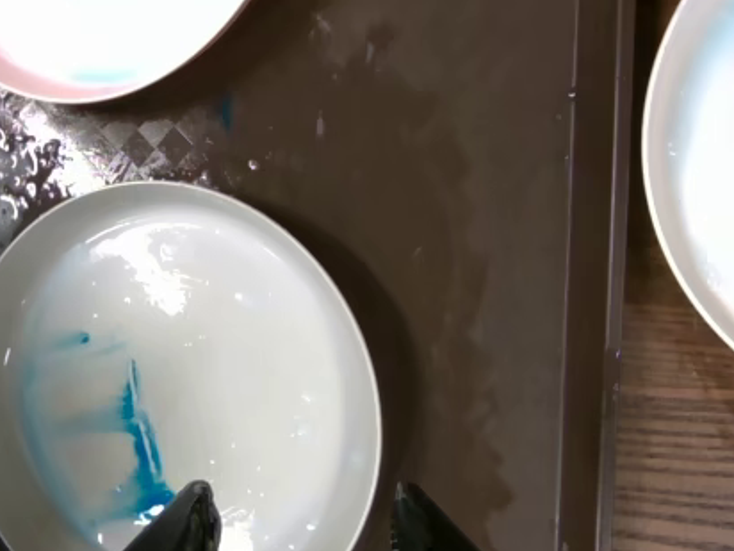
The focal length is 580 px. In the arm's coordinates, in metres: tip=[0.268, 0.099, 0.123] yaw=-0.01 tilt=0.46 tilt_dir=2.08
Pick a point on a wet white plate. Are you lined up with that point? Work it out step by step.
Wet white plate: at (72, 40)
Spot straight below the gripper: (386, 374)
Error right in the picture ≈ -0.136 m
Error up in the picture ≈ 0.139 m
Picture right, in the arm's axes = (cos(yaw), sin(yaw)) = (cos(-0.01), sin(-0.01)) = (1.000, -0.010)
Picture up, in the arm's axes = (-sin(yaw), cos(yaw)) = (0.010, 1.000)
Move = error right × picture right + error up × picture up = -0.136 × (1.000, -0.010) + 0.139 × (0.010, 1.000) = (-0.135, 0.140) m
Target = tip + move = (0.268, 0.099) + (-0.135, 0.140) = (0.133, 0.239) m
Length of the move = √((-0.135)² + 0.140²) = 0.194 m
Lined up (within 0.02 m)? 0.194 ≥ 0.02, so no
